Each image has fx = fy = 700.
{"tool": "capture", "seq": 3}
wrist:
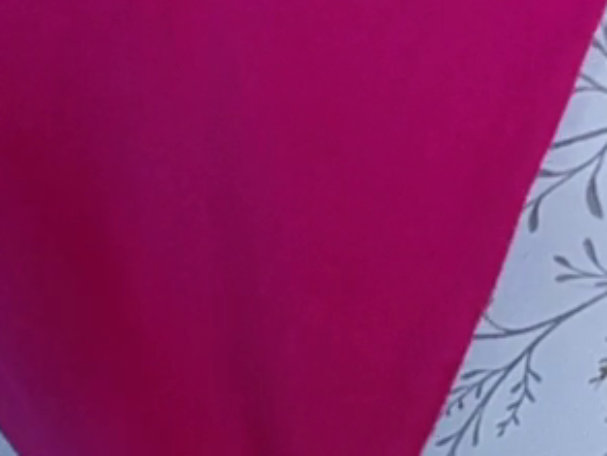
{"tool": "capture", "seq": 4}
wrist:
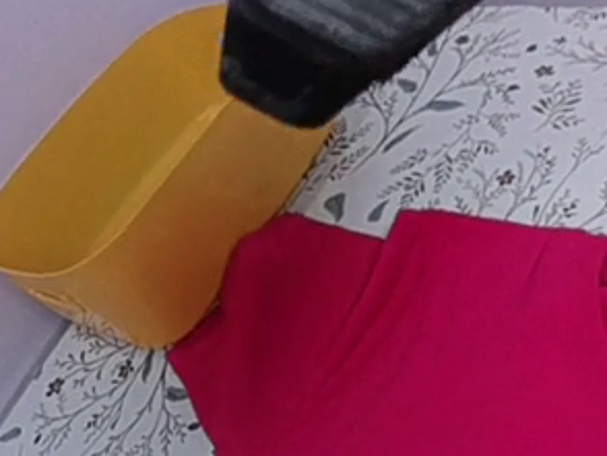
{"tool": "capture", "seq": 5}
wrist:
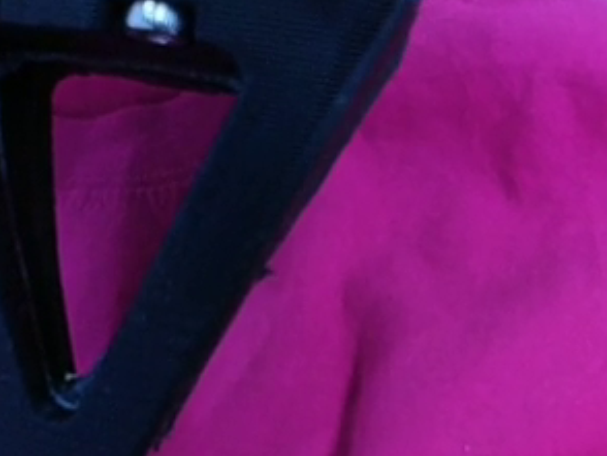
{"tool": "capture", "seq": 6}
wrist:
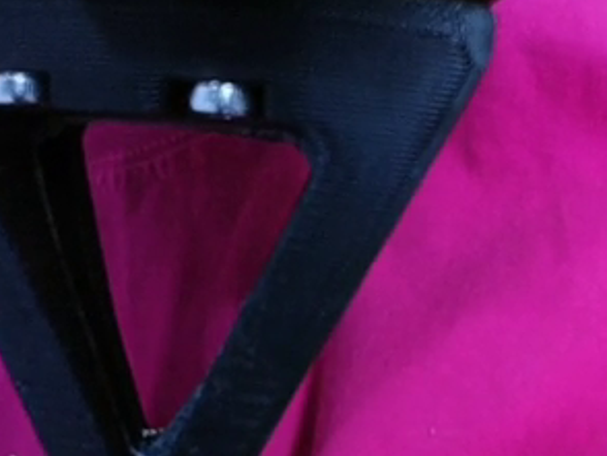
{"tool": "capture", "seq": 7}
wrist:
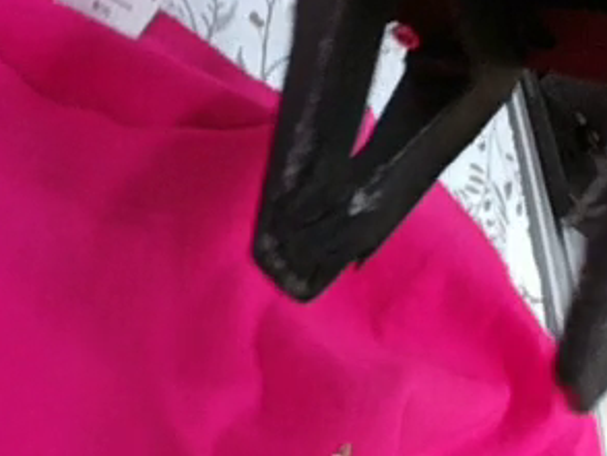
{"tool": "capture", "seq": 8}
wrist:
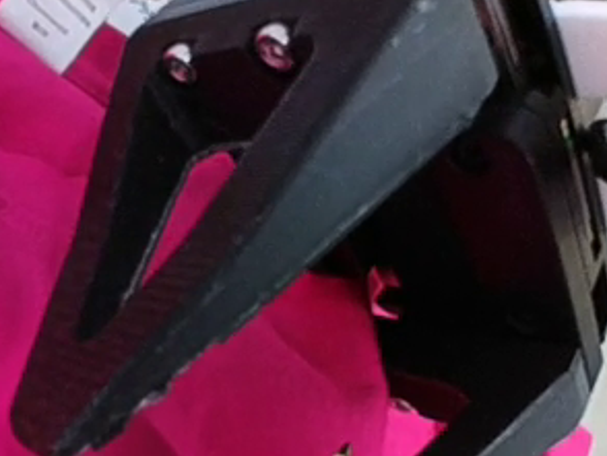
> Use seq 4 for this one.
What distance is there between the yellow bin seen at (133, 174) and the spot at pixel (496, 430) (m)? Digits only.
0.437
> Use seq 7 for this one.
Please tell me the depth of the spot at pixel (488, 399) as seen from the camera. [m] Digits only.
0.166
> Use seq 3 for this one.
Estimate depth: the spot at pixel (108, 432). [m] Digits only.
0.197
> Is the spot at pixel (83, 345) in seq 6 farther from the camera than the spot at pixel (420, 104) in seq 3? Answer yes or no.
No
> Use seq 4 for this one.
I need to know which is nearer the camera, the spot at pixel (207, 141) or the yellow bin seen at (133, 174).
spot at pixel (207, 141)
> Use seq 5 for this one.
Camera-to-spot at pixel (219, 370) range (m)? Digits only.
0.122
